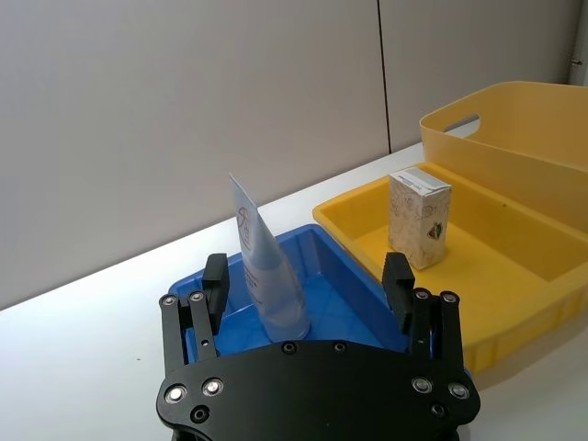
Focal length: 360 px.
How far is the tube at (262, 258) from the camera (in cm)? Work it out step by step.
True size ≈ 3.2 cm
Edge pixels: (243, 267), (281, 250)
Apparent size = √((281 - 243)² + (267 - 250)²) = 42 px
Distance = focal length · true size / apparent size = 360 · 3.2 / 42 = 27.4 cm
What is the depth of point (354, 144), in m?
0.602
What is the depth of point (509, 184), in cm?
35.2
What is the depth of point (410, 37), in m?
0.543
